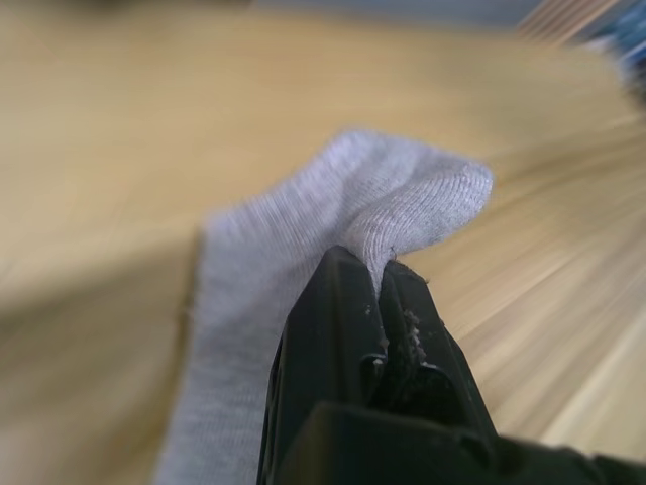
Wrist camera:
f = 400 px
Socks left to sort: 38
Find the distance between the soft light grey knit sock at <332, 233> and the camera. A rough figure will do. 109 mm
The surface at <289, 331> is how far from the camera? A rough figure will do. 69 mm
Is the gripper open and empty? No, its jaws are pinching grey fabric.
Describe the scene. A black gripper is pinching part of a light grey ribbed knit fabric item that looks like a sock. Beneath it is a light brown surface with a wood-like grain. The background is blurred, with some blue and dark shapes near the top right corner.
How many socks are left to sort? 38 socks
